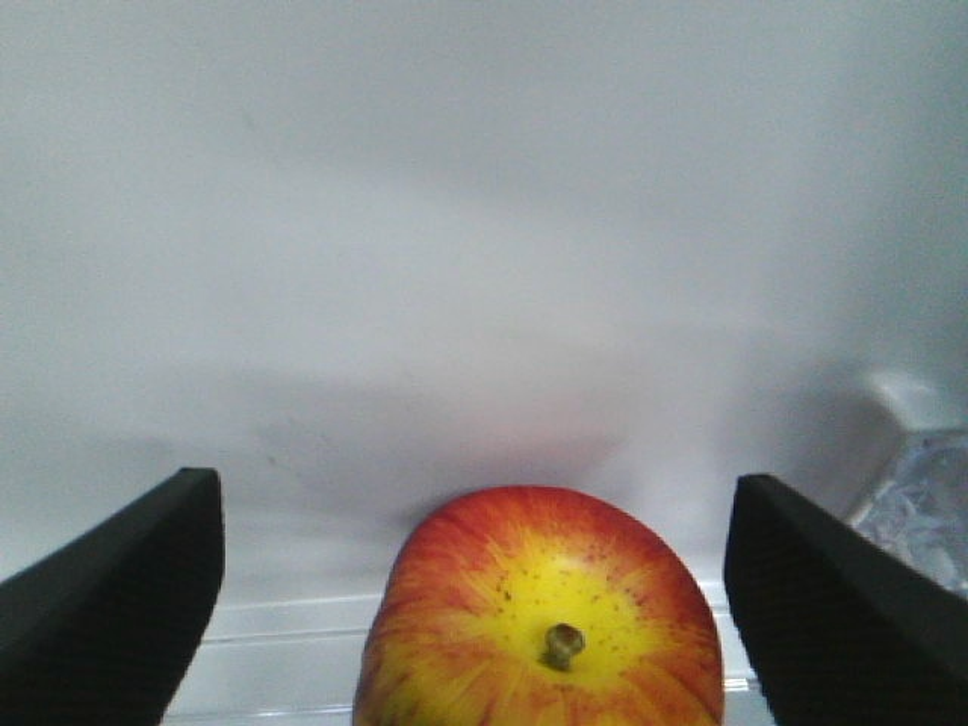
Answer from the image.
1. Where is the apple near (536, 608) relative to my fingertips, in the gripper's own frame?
right: 0.010 m, then down: 0.031 m, then forward: 0.018 m
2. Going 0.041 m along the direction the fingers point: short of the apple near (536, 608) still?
no
